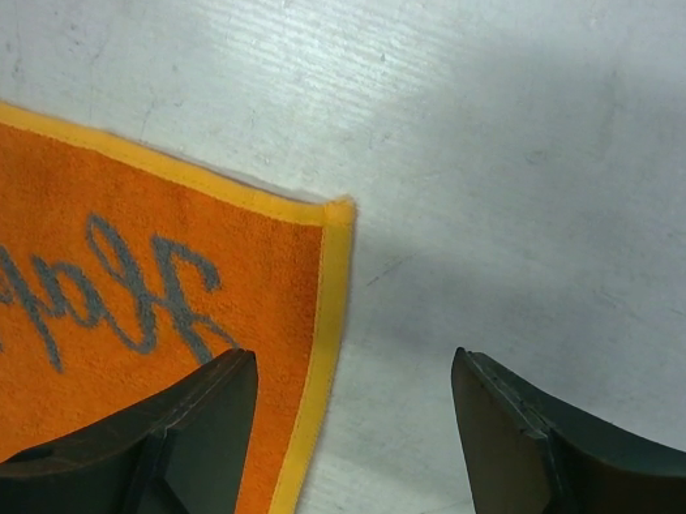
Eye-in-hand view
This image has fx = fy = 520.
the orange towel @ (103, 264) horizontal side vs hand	Left.
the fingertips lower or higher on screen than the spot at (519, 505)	Higher.
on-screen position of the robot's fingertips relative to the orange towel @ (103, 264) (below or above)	Below.
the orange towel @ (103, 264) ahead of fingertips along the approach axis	2 in.
